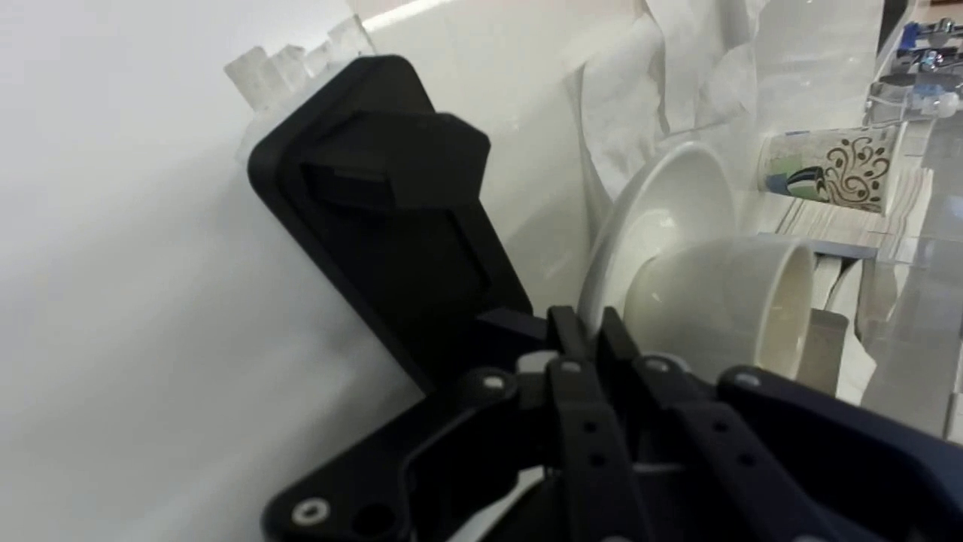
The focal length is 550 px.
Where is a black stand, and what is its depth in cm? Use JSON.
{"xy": [399, 241], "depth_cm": 18.6}
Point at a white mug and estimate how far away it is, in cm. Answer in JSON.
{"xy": [696, 305], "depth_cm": 17.8}
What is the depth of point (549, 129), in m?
0.268
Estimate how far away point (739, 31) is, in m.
0.404
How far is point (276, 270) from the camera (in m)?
0.167
